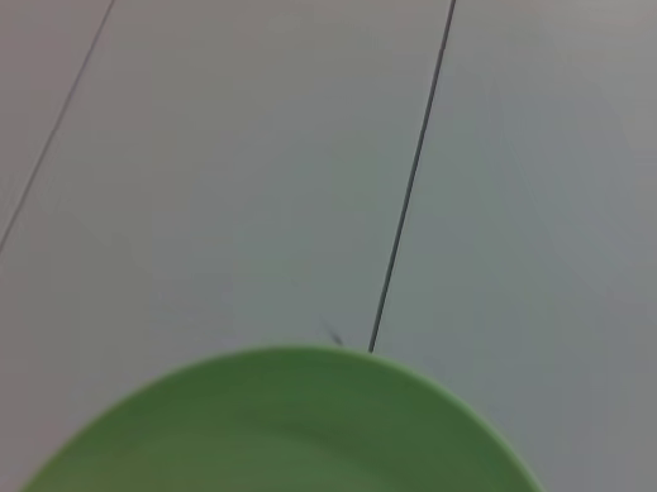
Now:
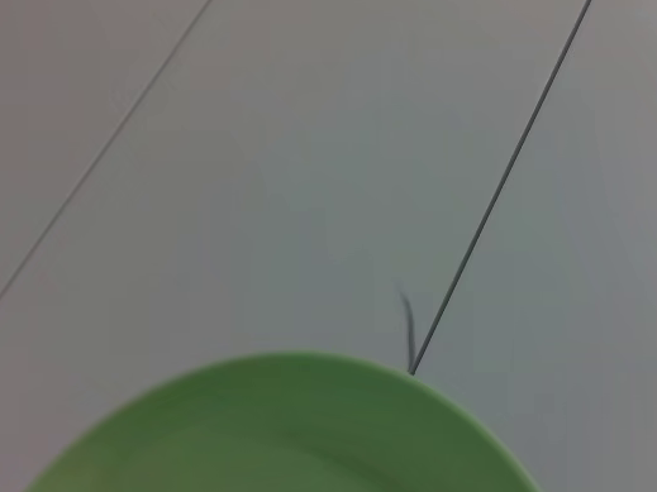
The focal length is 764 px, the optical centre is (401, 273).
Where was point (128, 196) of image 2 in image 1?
[31, 293]
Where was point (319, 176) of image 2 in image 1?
[224, 232]
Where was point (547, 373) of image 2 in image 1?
[487, 380]
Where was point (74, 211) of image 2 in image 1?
out of view
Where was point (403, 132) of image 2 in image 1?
[298, 171]
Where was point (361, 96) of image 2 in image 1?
[249, 144]
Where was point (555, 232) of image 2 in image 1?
[465, 239]
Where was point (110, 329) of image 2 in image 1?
[40, 434]
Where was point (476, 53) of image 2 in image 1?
[354, 80]
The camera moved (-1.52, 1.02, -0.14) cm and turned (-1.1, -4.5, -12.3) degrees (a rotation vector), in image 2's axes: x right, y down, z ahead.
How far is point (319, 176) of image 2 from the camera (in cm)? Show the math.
Same point in image 1: (224, 232)
Lens distortion: small
With the camera's turn undone = (224, 232) rotated by (1.1, 4.5, 12.3) degrees = (300, 188)
Disparity in x = 300 − 319 = -19 px
Pixels from centre = 300 − 401 = -101 px
Depth = (focal length × move right − pixels from centre × move ahead) / disparity = (764 × (-1.52) − (-101) × (-0.14)) / (-19) = (-1161.28 − 14.14) / (-19) = -1175.42 / (-19) = 61.9 cm
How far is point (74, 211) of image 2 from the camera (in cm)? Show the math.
Same point in image 1: out of view, so can't triangulate
Depth ≈ 65.8 cm
